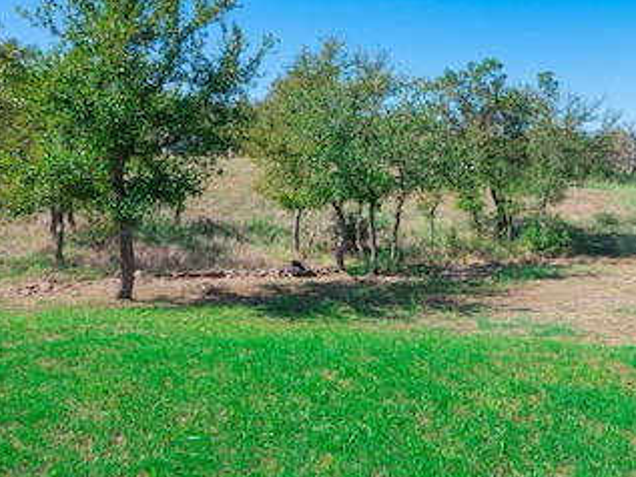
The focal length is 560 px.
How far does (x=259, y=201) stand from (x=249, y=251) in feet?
31.6

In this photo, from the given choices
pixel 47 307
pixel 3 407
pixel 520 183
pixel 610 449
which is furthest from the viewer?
pixel 520 183

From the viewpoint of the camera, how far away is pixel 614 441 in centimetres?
588

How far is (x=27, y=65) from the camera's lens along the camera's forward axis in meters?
14.4

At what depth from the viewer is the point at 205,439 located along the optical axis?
635cm

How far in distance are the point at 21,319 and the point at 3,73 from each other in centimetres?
615

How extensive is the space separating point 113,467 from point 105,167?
8924mm

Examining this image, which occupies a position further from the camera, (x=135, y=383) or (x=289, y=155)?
(x=289, y=155)

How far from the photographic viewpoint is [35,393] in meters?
7.42

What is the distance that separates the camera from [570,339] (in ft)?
35.0

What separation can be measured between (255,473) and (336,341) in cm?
429

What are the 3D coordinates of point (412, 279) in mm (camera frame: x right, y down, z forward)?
(3415, 1430, 19895)

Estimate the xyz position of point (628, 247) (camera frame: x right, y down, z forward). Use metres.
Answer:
(16.65, 0.58, 27.72)

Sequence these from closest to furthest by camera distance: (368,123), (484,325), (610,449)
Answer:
(610,449) → (484,325) → (368,123)

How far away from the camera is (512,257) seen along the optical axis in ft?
82.5

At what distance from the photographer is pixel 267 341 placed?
9.73m

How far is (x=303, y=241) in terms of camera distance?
85.2 feet

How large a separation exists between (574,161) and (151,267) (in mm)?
18007

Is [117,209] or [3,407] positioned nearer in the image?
[3,407]

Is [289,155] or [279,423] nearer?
[279,423]

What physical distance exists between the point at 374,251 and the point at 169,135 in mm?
9000

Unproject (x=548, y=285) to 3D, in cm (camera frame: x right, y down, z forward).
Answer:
(770, 160, 1786)

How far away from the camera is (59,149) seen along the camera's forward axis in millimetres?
13582
